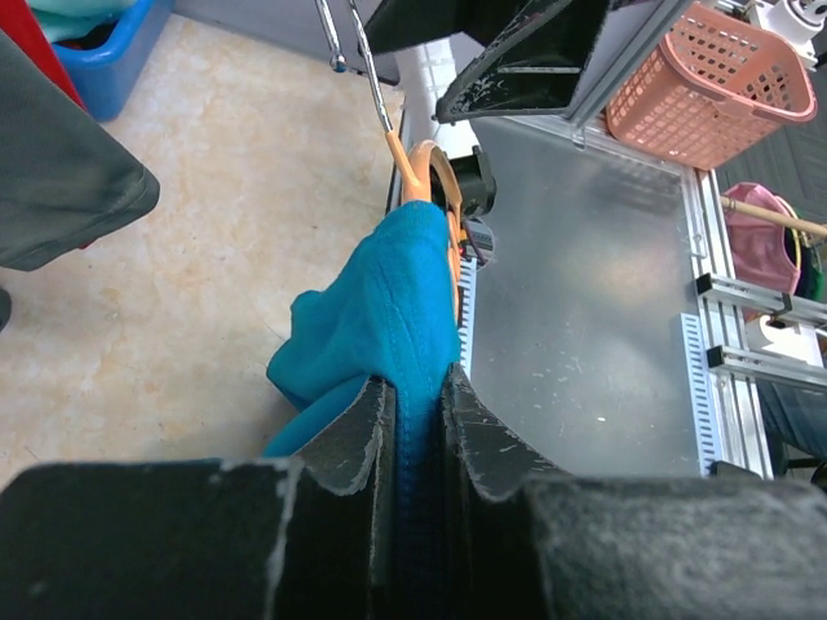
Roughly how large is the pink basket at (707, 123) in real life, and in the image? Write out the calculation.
Physical span ≈ 28.1 cm
Edge pixels: (668, 159), (774, 35)
Span in pixels = √((774 − 668)² + (159 − 35)²) = 163 px
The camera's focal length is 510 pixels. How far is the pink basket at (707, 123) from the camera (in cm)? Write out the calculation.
Depth = focal length × physical span / span in pixels = 510 × 28.1 / 163 = 87.9 cm
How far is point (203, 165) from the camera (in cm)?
62.3
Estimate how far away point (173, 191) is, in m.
0.597
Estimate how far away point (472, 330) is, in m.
0.647
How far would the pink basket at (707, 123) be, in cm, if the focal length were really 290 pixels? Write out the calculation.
Depth = focal length × physical span / span in pixels = 290 × 28.1 / 163 = 50.0 cm
